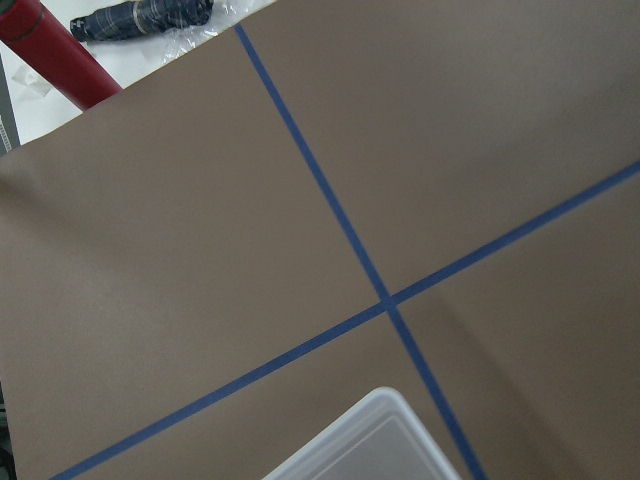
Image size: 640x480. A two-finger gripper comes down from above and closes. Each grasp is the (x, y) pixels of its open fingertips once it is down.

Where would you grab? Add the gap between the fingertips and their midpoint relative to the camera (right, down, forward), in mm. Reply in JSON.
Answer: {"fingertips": [[350, 383], [393, 427]], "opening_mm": 52, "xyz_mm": [45, 144, 414]}

